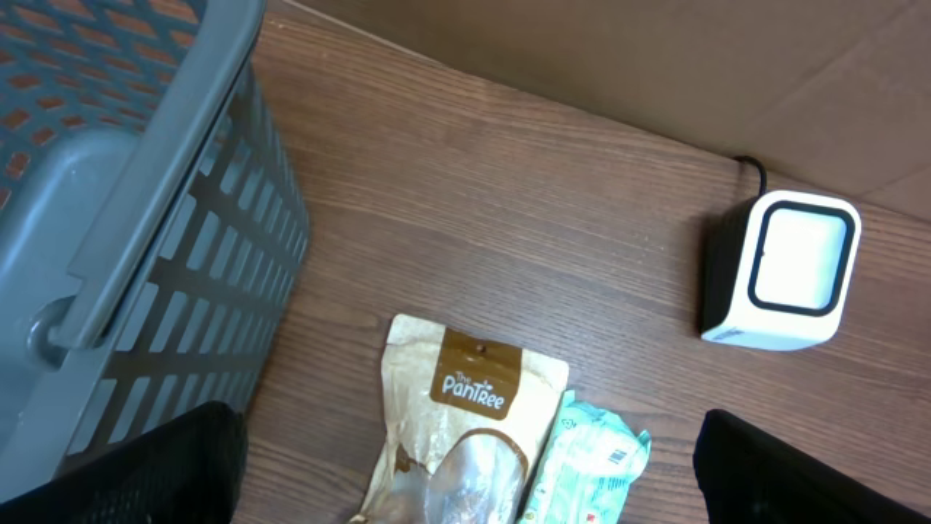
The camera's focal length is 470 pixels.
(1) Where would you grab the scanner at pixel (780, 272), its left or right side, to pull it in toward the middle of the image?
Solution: left
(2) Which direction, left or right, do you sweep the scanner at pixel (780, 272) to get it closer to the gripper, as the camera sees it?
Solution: left
